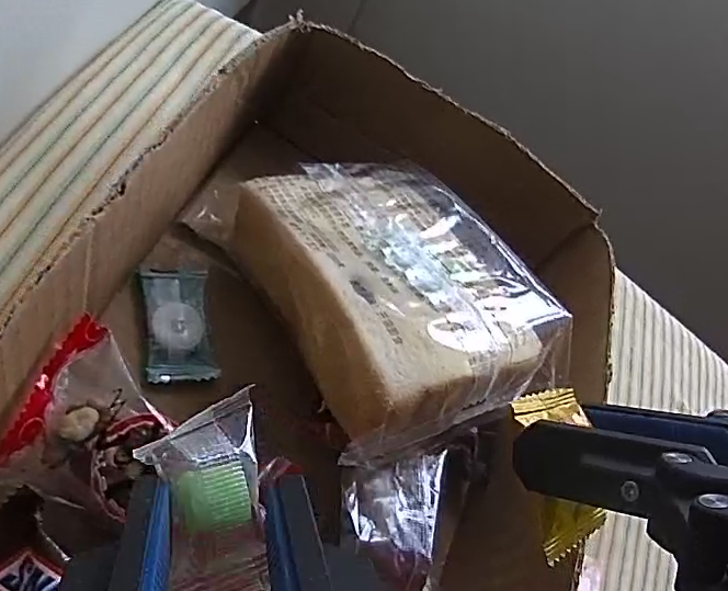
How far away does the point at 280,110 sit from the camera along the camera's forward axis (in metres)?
0.294

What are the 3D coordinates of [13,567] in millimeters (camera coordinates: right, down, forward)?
(-88, 71, 147)

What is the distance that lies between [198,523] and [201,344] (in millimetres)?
111

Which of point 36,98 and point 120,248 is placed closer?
point 120,248

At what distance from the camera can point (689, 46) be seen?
619 millimetres

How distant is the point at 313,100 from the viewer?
288mm

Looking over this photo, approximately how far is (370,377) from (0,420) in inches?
4.01

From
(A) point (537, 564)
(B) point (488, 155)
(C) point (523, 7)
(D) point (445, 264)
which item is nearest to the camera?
(A) point (537, 564)

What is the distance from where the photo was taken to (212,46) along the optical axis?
32.3 centimetres

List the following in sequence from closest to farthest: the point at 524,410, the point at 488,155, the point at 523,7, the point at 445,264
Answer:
the point at 524,410 < the point at 445,264 < the point at 488,155 < the point at 523,7

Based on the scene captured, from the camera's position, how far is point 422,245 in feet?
0.757

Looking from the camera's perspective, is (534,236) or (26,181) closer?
(26,181)

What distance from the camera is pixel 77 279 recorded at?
17.3 centimetres

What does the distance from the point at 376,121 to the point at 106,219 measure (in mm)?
148

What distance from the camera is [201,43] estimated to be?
12.63 inches

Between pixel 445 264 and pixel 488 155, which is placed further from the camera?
pixel 488 155

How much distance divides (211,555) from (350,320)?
0.093 metres

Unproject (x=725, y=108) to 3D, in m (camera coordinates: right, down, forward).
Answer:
(0.407, -0.203, 0.650)

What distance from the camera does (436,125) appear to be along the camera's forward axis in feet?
0.932

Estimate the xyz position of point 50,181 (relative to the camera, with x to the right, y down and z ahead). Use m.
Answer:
(-0.119, -0.045, 0.238)

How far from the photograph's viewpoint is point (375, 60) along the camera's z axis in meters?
0.271

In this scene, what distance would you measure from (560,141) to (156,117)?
0.571 meters
